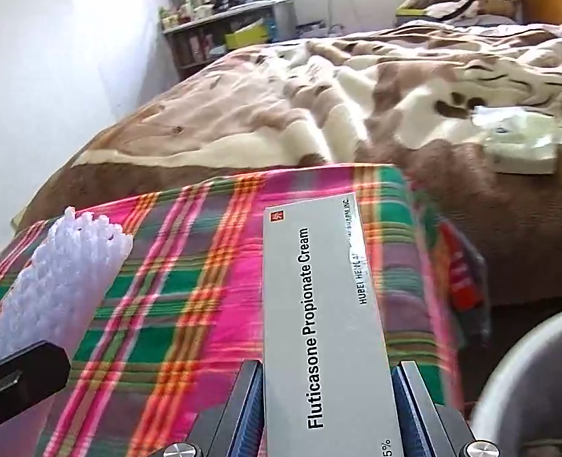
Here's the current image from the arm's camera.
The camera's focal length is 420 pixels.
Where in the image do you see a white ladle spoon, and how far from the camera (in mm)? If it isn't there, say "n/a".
n/a
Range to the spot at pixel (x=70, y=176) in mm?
763 mm
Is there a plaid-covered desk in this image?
yes
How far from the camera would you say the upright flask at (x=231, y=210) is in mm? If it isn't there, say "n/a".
n/a
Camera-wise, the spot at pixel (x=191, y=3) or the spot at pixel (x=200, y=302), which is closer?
the spot at pixel (x=200, y=302)
